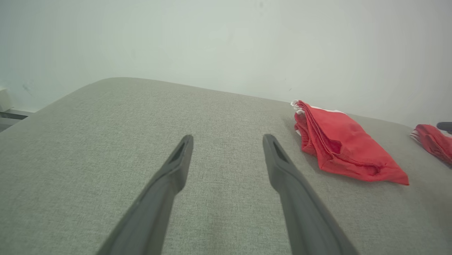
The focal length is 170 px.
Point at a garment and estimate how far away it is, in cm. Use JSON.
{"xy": [350, 155], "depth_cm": 25.2}
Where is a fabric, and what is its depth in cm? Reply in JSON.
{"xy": [85, 151], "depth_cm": 22.5}
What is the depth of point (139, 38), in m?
0.565
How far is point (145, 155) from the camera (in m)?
0.235
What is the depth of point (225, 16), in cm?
53.8
